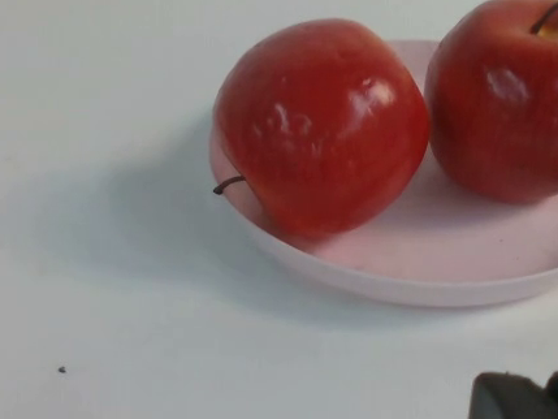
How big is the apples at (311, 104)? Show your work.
Actual span ≈ 7.6 cm
Edge pixels: (266, 38), (382, 209)
Apparent span = √((382 - 266)² + (209 - 38)²) = 207 px
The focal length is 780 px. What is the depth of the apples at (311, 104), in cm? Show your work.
Depth = focal length × actual span / apparent span = 780 × 7.6 / 207 = 28.6 cm
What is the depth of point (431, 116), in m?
0.311
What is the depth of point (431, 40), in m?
0.413
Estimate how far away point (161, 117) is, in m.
0.409
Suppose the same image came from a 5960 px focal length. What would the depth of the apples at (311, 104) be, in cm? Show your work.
Depth = focal length × actual span / apparent span = 5960 × 7.6 / 207 = 218.8 cm
